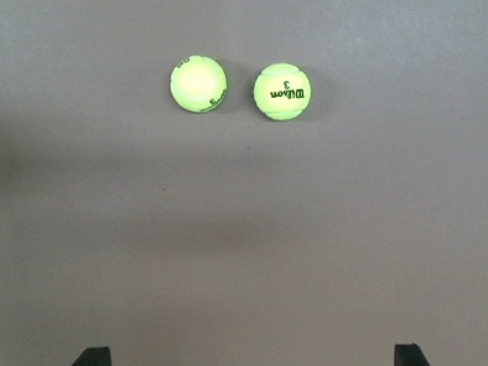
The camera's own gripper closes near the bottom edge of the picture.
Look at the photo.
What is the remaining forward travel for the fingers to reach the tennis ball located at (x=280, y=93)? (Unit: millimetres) approx. 407 mm
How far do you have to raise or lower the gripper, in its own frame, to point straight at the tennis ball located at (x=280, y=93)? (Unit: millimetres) up 112 mm
